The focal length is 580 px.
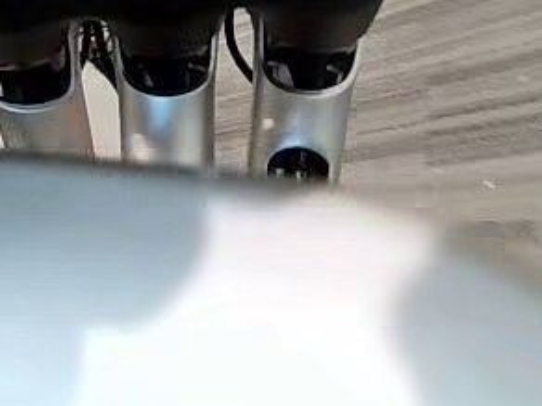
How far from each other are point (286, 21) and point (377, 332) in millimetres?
49

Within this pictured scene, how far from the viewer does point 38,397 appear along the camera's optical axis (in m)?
0.07

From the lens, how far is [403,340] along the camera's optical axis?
6.7 cm

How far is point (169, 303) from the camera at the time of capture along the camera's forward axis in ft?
0.23

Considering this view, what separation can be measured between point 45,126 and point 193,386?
0.07 m

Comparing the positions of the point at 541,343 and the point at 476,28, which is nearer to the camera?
the point at 541,343

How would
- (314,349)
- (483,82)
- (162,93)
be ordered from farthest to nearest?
(483,82), (162,93), (314,349)

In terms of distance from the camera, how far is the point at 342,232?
0.229ft

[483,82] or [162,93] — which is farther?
[483,82]

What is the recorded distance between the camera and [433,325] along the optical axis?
6.7 centimetres

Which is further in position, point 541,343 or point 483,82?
point 483,82

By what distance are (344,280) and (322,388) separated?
0.01 m

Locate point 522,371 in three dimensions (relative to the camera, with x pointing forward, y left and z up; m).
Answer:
(0.067, -0.027, -0.018)

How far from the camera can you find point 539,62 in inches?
25.81

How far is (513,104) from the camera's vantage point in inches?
26.19

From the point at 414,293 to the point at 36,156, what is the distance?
0.05m

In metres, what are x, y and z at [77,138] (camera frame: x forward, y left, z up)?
(0.123, 0.042, 0.014)

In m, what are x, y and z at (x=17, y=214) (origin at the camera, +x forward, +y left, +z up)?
(0.071, 0.032, -0.001)

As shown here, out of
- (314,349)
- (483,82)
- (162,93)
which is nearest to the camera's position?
(314,349)

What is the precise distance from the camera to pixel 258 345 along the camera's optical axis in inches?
2.66

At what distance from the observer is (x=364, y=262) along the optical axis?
6.9 centimetres

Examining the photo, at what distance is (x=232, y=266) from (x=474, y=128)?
665 mm
